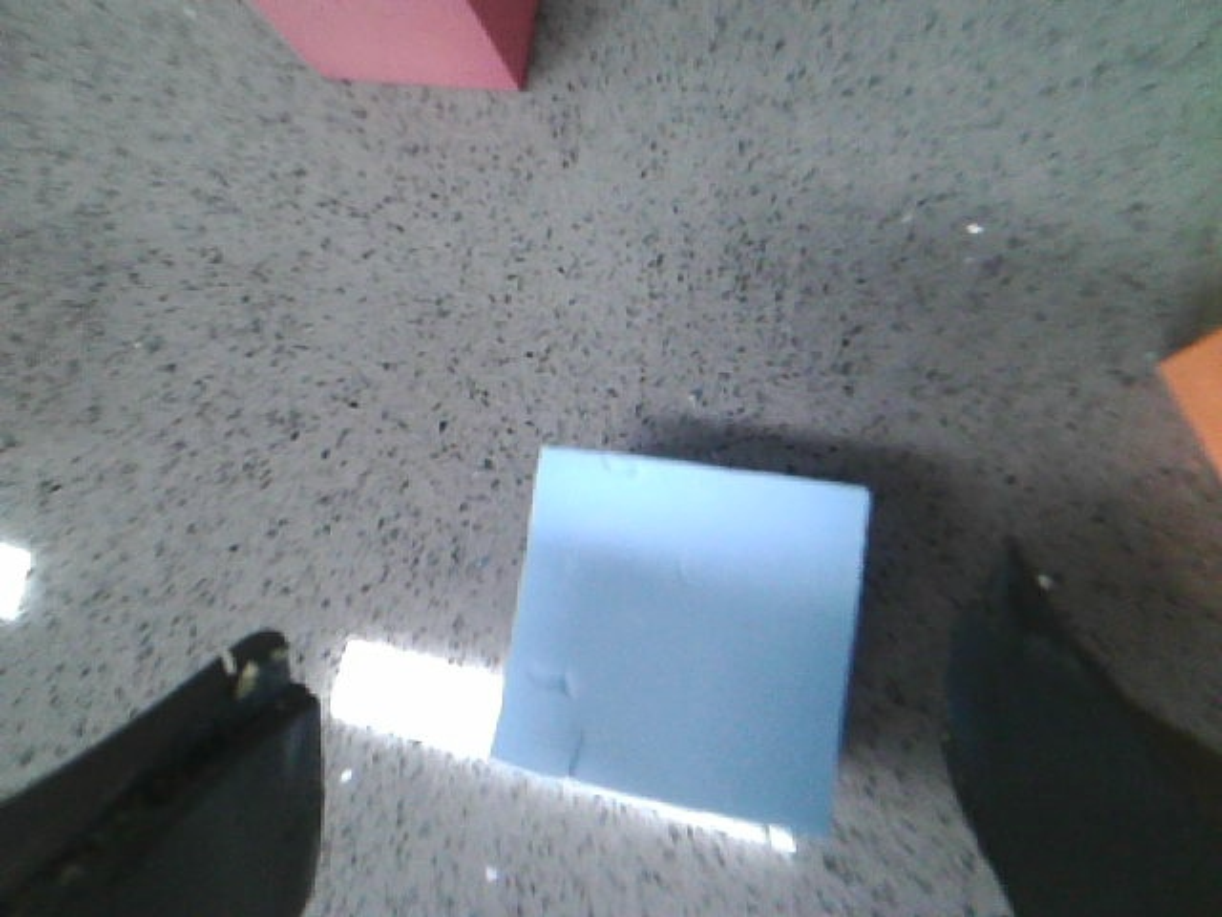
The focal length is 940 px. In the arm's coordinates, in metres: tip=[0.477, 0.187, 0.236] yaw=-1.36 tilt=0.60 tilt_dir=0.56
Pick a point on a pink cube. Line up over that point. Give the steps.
Pink cube: at (443, 42)
Spot straight below the gripper: (697, 671)
Offset right in the picture ≈ -0.062 m
Offset up in the picture ≈ 0.151 m
Picture right, in the arm's axes = (cos(yaw), sin(yaw)) = (cos(-1.36), sin(-1.36)) = (0.209, -0.978)
Picture up, in the arm's axes = (-sin(yaw), cos(yaw)) = (0.978, 0.209)
Move = offset right × picture right + offset up × picture up = -0.062 × (0.209, -0.978) + 0.151 × (0.978, 0.209) = (0.135, 0.092) m
Target = tip + move = (0.477, 0.187) + (0.135, 0.092) = (0.612, 0.279) m
Distance to move = √(0.135² + 0.092²) = 0.163 m
Lined up to begin with (within 0.02 m)? 0.163 ≥ 0.02, so no
